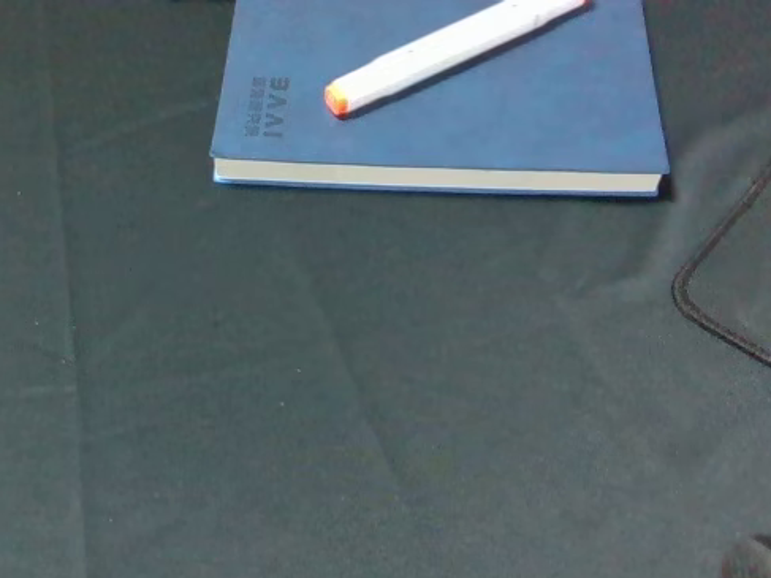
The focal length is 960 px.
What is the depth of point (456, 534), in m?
0.343
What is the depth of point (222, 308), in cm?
41.9
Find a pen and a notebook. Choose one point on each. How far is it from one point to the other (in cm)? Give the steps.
Pen: at (451, 53), depth ≈ 46.3 cm
Notebook: at (550, 119), depth ≈ 44.4 cm
Offset in the image plane ≈ 5.5 cm
Depth offset = 46.3 - 44.4 = 1.9 cm
Total distance = √(offset in the image plane² + depth offset²) = √(5.5² + 1.9²) = 5.8 cm
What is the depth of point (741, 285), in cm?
40.0
